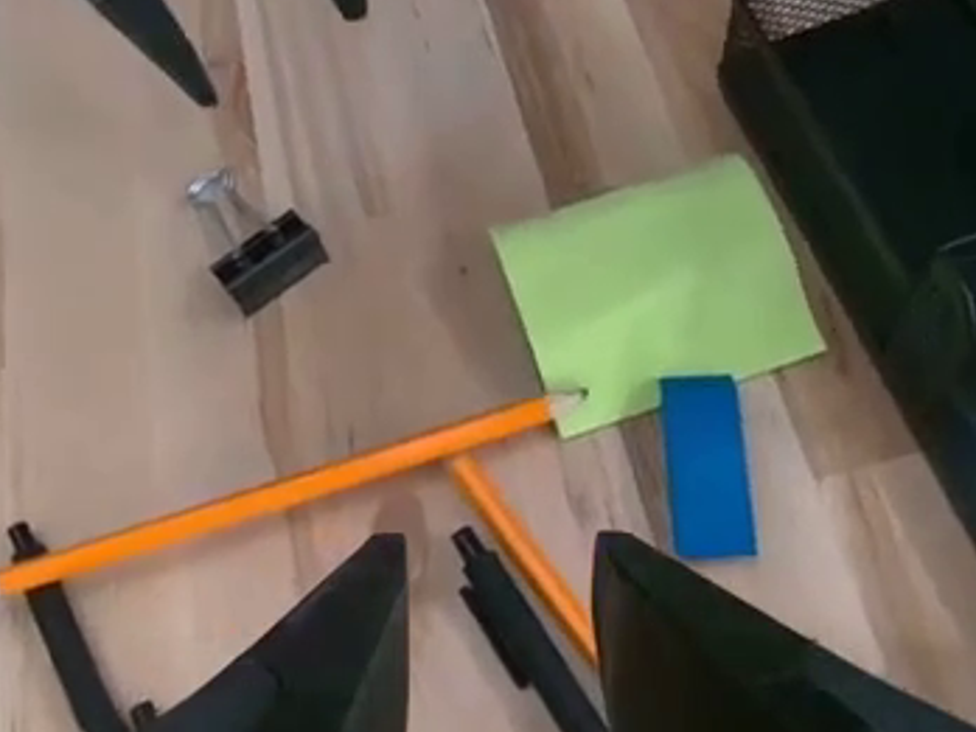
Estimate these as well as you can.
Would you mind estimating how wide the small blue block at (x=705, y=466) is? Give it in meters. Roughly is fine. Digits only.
0.02
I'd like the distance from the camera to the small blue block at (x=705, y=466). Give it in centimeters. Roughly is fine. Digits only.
23
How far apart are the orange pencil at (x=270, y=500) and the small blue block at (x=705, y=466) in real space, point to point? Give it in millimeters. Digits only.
115
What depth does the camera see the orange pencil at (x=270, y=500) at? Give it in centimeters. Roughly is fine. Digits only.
25
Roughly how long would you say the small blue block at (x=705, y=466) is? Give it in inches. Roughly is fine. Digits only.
2
